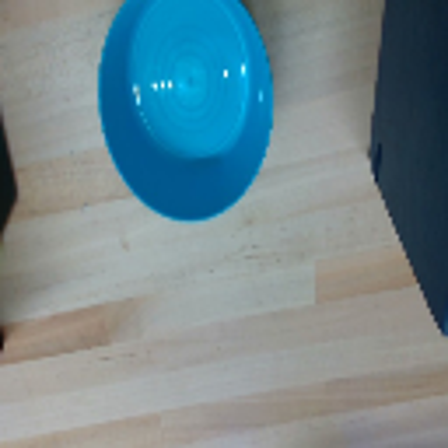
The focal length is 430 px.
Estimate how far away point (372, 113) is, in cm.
34.0
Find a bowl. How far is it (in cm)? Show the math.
Position in the image: (190, 141)
Edge pixels: (99, 110), (271, 110)
Size in pixels = 271 - 99 = 172 px
True size ≈ 12.4 cm
Depth = focal length * true size / size in pixels = 430 * 12.4 / 172 = 31.0 cm
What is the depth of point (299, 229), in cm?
37.1
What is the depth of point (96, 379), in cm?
41.4
